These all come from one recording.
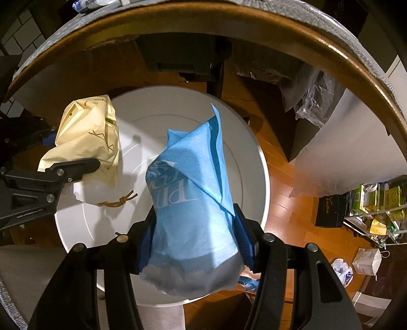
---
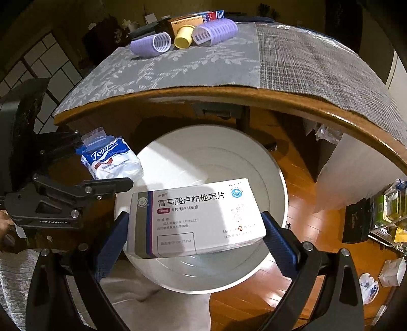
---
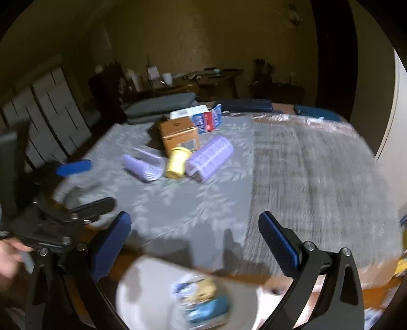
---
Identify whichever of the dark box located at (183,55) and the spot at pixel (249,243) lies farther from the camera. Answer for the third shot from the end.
the dark box located at (183,55)
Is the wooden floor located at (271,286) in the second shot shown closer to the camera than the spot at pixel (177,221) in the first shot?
no
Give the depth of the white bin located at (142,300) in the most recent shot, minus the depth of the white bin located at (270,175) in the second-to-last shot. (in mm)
-102 millimeters
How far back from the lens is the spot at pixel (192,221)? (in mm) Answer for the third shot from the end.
78 millimeters
